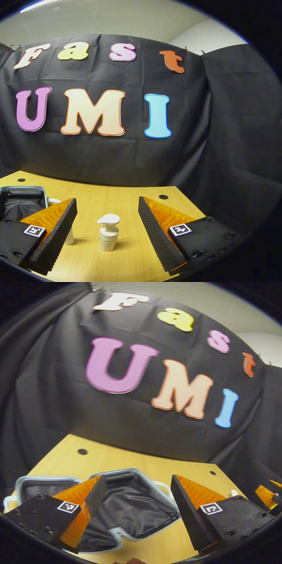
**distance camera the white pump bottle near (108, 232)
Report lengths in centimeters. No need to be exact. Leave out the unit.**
21

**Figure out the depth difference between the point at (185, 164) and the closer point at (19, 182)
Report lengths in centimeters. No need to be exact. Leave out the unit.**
41

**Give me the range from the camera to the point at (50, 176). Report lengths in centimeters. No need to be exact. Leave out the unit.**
63

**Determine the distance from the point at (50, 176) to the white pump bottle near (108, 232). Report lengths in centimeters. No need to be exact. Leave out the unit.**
66

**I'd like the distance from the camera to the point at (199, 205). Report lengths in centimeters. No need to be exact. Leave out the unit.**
76

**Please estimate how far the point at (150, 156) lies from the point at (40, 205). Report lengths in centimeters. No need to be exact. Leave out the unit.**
65

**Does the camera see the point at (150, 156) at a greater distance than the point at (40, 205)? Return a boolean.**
true

